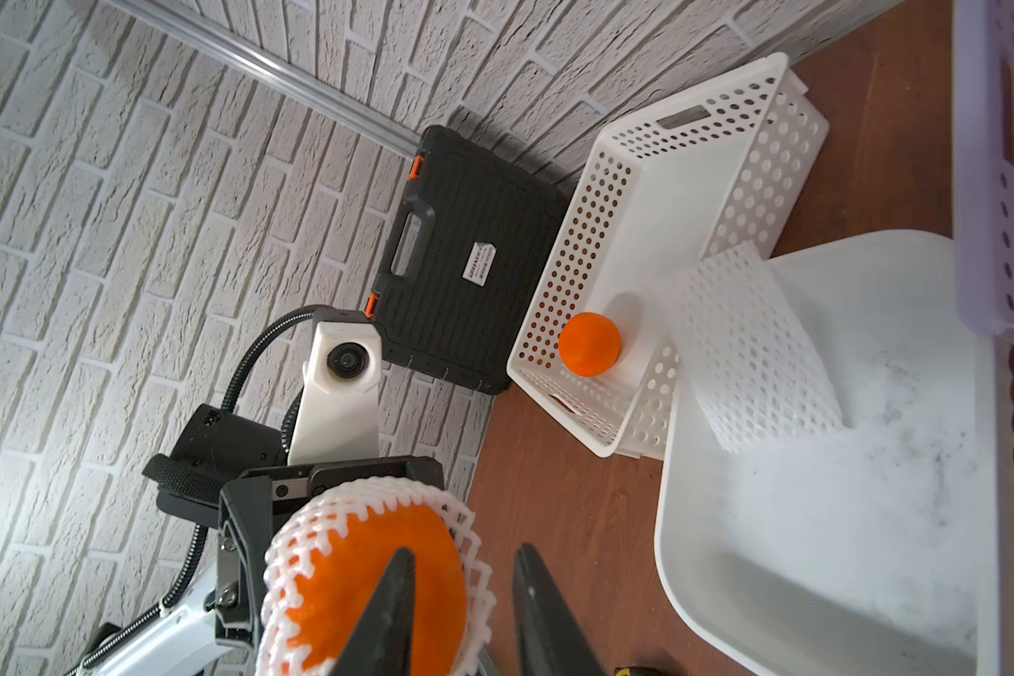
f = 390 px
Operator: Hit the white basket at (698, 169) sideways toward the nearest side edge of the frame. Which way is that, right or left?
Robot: Right.
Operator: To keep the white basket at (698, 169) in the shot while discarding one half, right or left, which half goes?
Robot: Left.
